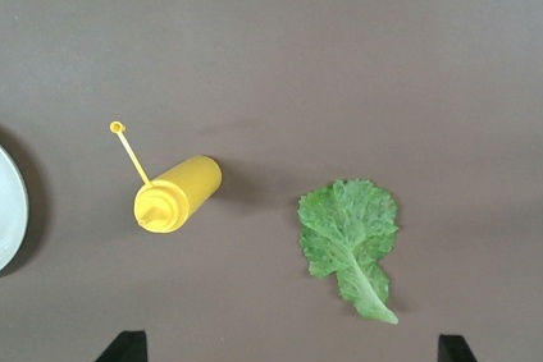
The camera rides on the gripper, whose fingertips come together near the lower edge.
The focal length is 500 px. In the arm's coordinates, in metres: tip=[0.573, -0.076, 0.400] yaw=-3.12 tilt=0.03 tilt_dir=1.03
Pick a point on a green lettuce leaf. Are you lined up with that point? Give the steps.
Green lettuce leaf: pixel (350, 234)
Where the gripper would land: (323, 168)
Error right in the image ≈ 0.029 m
Error up in the image ≈ -0.072 m
Image right, in the arm's axes = (cos(yaw), sin(yaw)) = (cos(-3.12), sin(-3.12)) = (-1.000, -0.022)
Image up, in the arm's axes = (-sin(yaw), cos(yaw)) = (0.022, -1.000)
Move = error right · image right + error up · image up = 0.029 · (-1.000, -0.022) + (-0.072) · (0.022, -1.000) = (-0.031, 0.071) m
Target = tip + move = (0.573, -0.076) + (-0.031, 0.071) = (0.542, -0.005) m
Length of the move = √((-0.031)² + 0.071²) = 0.077 m
Lined up (within 0.02 m)? 0.077 ≥ 0.02, so no
